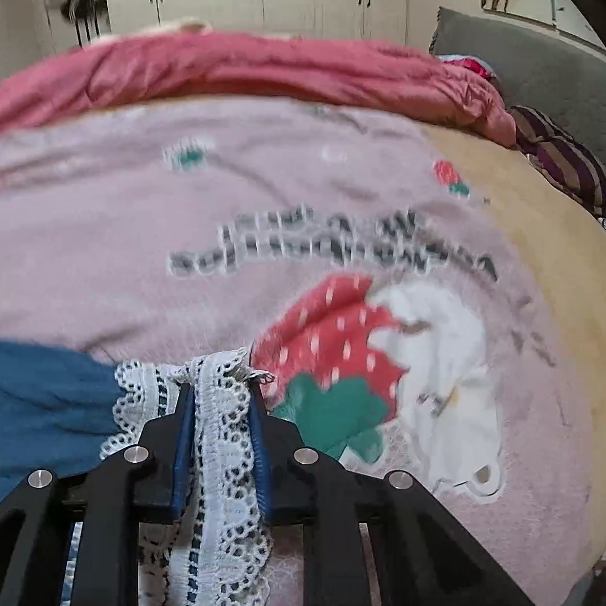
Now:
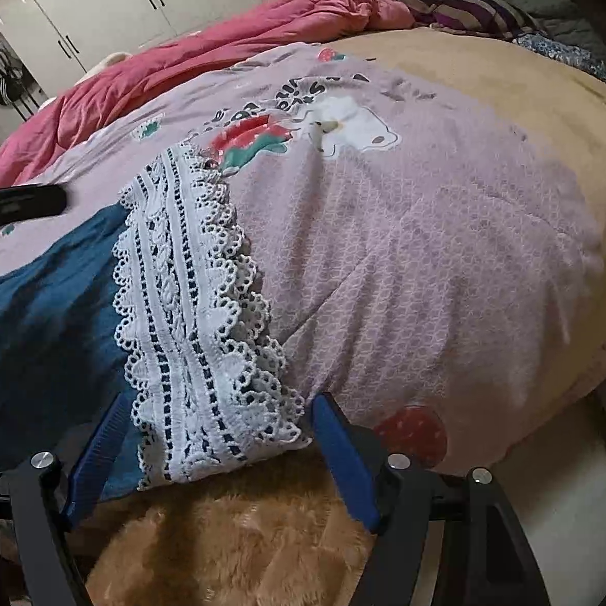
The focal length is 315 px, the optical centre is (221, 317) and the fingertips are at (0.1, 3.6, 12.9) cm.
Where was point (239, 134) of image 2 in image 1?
[321, 320]
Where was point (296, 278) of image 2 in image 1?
out of view
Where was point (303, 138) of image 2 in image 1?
[411, 434]
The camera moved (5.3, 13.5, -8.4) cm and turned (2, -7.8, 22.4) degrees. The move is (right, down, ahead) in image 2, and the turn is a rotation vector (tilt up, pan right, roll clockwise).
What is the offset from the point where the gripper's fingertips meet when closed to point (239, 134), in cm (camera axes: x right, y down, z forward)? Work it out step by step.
Same point in image 1: (321, 320)
Lens distortion: too large to triangulate
Depth ≈ 23.2 cm
Right of the camera ≈ 1.5 cm
Down from the camera ≈ -15.3 cm
Offset = (right, down, depth) - fingertips = (1.5, -15.3, 23.2) - (0.1, 3.6, 12.9) = (1.4, -18.9, 10.3) cm
Would the fingertips close on that exact spot? no
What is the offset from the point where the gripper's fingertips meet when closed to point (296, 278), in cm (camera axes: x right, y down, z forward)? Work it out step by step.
Same point in image 1: out of view, so can't triangulate
Depth ≈ 12.9 cm
Right of the camera = (x - centre x) × depth / focal length = (296 - 221) × 12.9 / 315 = 3.1 cm
Down from the camera = (y - centre y) × depth / focal length = (278 - 317) × 12.9 / 315 = -1.6 cm
Offset = (right, down, depth) - fingertips = (3.1, -1.6, 12.9) - (0.1, 3.6, 12.9) = (3.0, -5.2, 0.0) cm
Would the fingertips close on that exact spot? no
